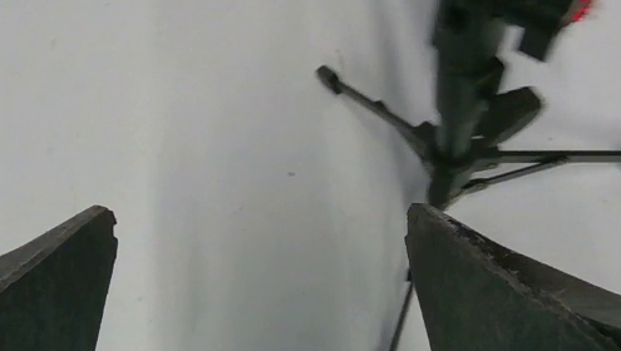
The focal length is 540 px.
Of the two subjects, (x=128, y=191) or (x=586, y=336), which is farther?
(x=128, y=191)

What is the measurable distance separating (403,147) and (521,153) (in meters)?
0.066

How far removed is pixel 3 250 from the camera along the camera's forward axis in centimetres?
36.1

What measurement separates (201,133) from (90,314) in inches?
9.76

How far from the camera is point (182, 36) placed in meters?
0.396

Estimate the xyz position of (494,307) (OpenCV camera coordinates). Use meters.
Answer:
(0.032, 0.023, 0.100)

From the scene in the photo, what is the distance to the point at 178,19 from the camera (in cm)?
40.3

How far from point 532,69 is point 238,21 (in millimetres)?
201

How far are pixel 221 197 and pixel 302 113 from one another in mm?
76

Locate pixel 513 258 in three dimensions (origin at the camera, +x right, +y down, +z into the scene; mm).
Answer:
(39, 16, 108)

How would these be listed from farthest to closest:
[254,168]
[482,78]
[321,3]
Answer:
[321,3] > [254,168] > [482,78]

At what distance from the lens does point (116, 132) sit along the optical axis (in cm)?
37.8

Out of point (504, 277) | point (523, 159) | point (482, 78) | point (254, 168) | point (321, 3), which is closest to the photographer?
point (504, 277)

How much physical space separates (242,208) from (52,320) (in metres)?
0.238

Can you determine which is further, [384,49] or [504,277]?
[384,49]

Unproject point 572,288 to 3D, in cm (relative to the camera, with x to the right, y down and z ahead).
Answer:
(4.3, 1.8, 9.3)

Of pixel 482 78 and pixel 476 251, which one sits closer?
pixel 476 251

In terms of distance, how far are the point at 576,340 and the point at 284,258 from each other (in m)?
0.255

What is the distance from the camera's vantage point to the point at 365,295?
1.011 feet

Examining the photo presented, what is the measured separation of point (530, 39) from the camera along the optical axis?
14.4cm

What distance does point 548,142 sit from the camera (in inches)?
12.58

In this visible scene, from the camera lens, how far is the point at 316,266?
12.54 inches

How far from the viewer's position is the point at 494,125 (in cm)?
18.6
